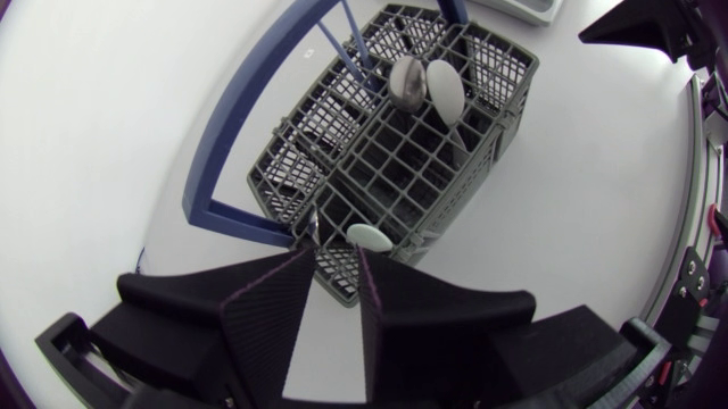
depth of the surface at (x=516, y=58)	14 cm
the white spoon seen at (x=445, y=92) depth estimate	13 cm
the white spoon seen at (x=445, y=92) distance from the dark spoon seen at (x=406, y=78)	3 cm
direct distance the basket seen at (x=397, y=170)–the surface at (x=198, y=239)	45 cm
